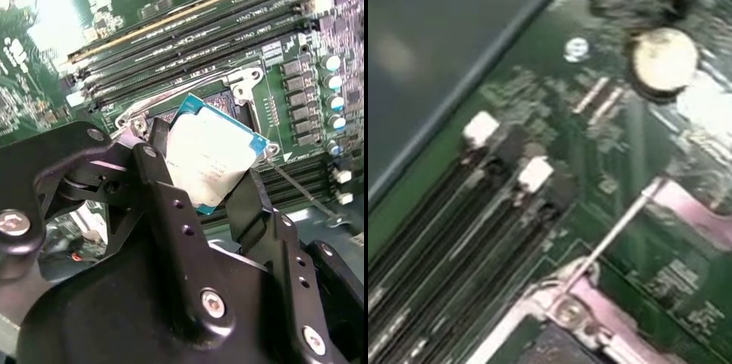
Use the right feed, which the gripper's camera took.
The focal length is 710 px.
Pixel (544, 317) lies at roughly 8.4 inches from the camera.
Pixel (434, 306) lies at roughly 8.4 inches from the camera.
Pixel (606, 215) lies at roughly 8.7 inches from the camera.
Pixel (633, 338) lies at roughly 8.1 inches from the camera.
